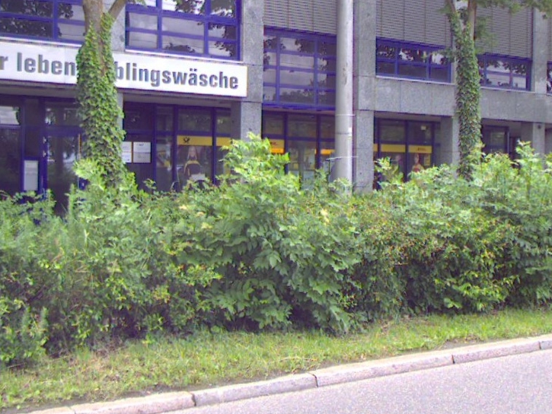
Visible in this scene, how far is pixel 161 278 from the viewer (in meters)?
5.96

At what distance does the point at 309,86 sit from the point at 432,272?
12.6m

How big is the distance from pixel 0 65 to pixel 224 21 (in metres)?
5.71

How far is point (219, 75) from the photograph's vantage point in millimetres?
17293

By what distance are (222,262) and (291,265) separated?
0.60 metres

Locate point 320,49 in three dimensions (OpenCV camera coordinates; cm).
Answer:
(115, -411, 2030)

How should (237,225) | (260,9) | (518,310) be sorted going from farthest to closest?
(260,9)
(518,310)
(237,225)

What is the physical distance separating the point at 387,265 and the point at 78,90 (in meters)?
5.75

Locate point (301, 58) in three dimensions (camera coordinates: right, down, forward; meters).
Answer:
(0.63, -3.82, 20.00)

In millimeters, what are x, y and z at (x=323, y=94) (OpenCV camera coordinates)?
(1222, -2913, 20290)

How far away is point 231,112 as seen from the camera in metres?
18.1

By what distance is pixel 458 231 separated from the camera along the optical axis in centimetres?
791

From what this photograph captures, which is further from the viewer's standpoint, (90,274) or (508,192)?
(508,192)

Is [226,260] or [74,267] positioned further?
[226,260]

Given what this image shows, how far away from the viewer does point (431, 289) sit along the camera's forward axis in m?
7.95

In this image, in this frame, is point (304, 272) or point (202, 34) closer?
point (304, 272)

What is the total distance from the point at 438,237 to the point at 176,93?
39.5ft

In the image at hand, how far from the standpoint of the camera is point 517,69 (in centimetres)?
2456

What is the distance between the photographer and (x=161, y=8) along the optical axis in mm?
16641

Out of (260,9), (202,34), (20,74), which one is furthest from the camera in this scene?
(260,9)

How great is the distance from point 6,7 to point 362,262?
10.5m

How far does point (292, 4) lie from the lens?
1947 centimetres

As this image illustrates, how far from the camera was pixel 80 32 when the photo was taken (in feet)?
36.2
